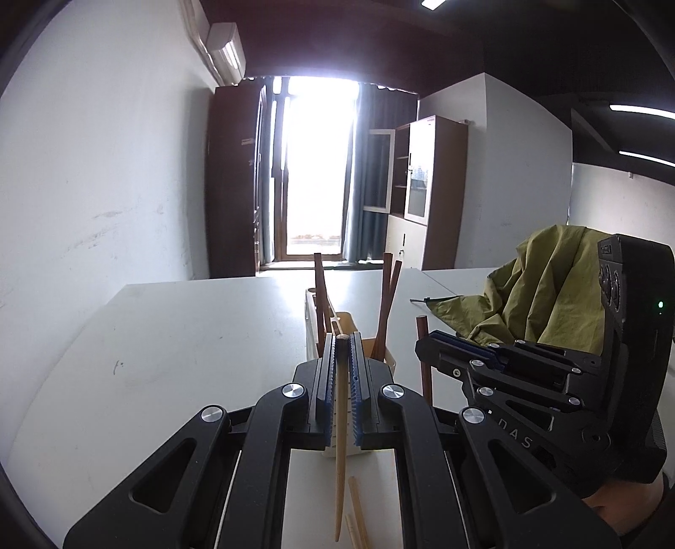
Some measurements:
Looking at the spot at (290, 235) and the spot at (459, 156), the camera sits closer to the spot at (459, 156).
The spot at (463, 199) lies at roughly 7.5 ft from the camera.
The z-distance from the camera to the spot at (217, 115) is 5.6 ft.
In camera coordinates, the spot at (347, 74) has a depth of 7.9 ft.
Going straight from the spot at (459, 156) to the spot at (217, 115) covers 7.4 ft.
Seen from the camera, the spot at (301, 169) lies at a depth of 10.2 ft.
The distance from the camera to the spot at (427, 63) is 7.3 ft.
